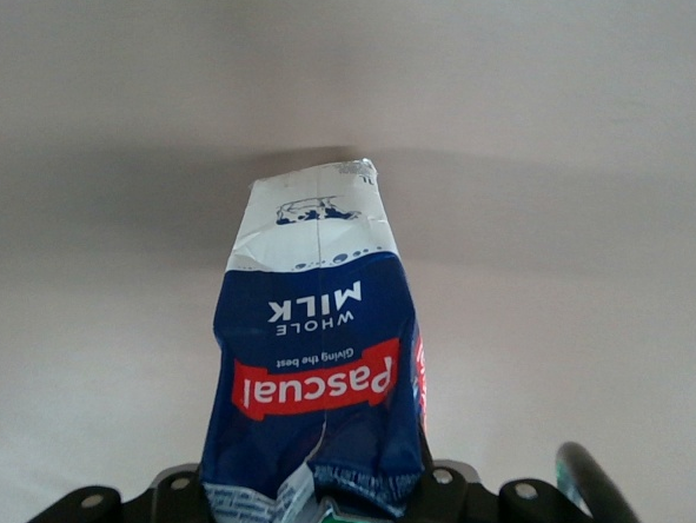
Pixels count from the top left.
Input: Judging by depth only, is the surface at (584, 390) nearer to the viewer than the surface at (359, 518)? Write 1 for yes and 0 for no.
Output: 0
Input: Judging by depth only, is the surface at (137, 5) nearer to the viewer than the surface at (141, 368)? Write 1 for yes and 0 for no.
Output: 1
Input: Judging by depth only, is the surface at (233, 100) nearer to the viewer than the surface at (48, 418)? Write 1 for yes and 0 for no.
Output: 1
Input: Please report the distance between the lens and the surface at (140, 382).
Output: Roughly 440 millimeters from the viewpoint.
Input: How far off is the surface at (48, 418) from the surface at (233, 100)?
Output: The distance is about 409 millimeters.
Input: How far is the surface at (584, 390) away from the surface at (359, 518)?
Output: Best guess: 401 millimeters.
